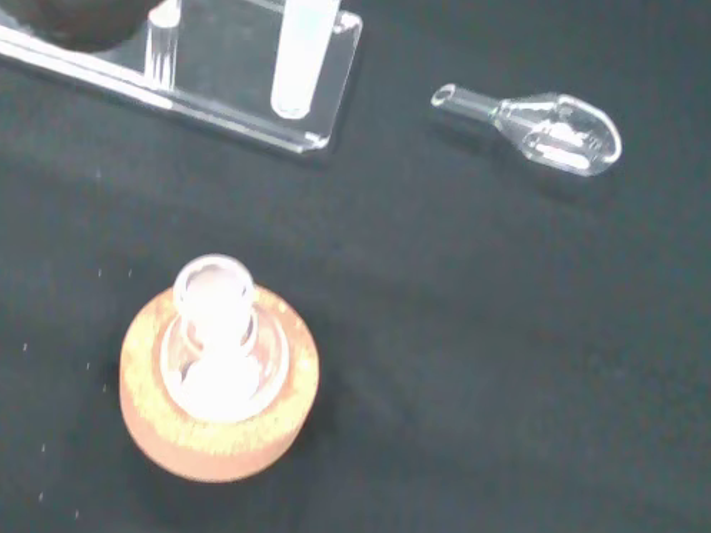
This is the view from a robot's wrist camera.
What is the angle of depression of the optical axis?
~55°.
